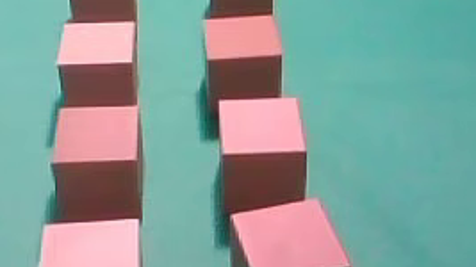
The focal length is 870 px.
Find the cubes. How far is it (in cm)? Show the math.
Location: (97, 162)
Edges: (54, 165), (139, 160)
Size in pixels = sqrt((139 - 54)**2 + (165 - 160)**2) = 85 px
Physical size ~ 2.9 cm
Depth = focal length * physical size / size in pixels = 870 * 2.9 / 85 = 29.7 cm
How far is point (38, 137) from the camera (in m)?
0.343
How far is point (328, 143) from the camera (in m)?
0.348
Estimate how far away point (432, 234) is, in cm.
30.2
